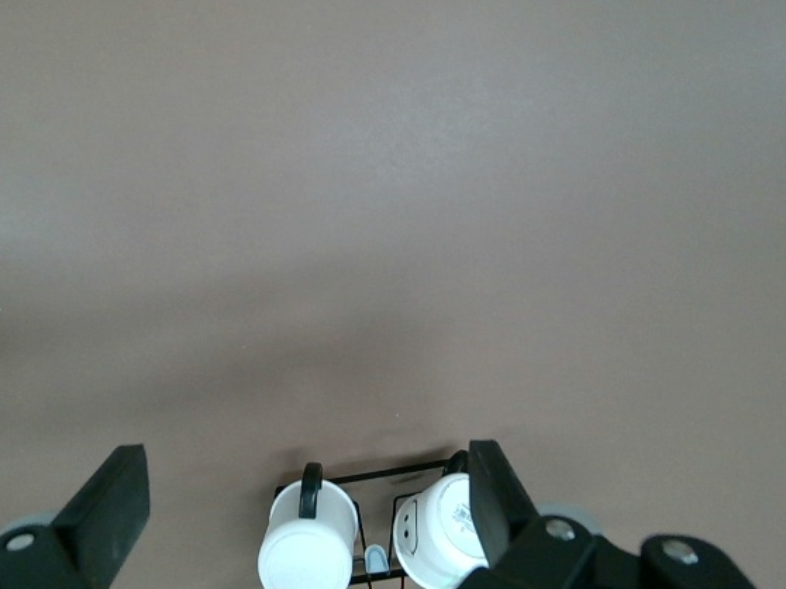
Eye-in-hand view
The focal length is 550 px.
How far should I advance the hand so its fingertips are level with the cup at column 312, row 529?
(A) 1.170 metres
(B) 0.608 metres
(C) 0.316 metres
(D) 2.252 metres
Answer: C
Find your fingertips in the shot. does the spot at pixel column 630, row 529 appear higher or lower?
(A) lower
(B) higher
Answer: A
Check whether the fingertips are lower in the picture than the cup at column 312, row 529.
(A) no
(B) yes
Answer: A
